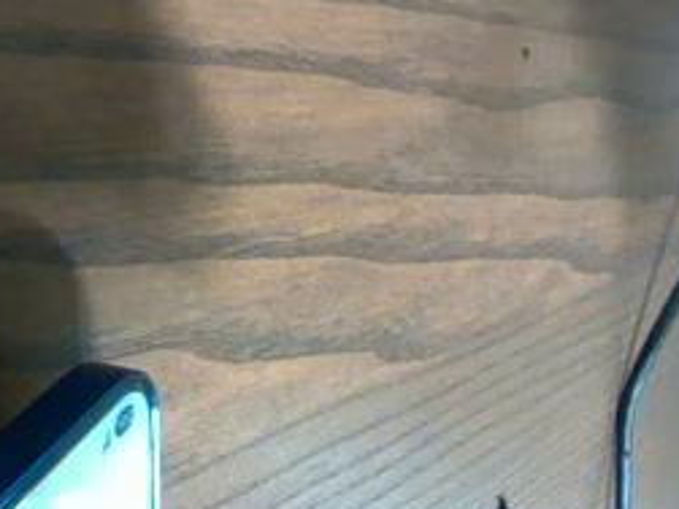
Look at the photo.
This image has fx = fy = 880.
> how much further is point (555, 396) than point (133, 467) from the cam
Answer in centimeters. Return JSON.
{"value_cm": 14.4}
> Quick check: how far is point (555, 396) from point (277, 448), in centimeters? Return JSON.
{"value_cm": 11.4}
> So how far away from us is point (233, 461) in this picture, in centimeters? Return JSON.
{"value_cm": 14.0}
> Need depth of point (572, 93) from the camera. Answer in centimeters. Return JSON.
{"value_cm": 21.3}
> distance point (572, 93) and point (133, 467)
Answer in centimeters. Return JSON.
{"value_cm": 14.9}
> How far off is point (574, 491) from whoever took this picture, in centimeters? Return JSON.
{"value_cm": 26.9}
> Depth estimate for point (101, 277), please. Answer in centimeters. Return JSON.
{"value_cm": 11.0}
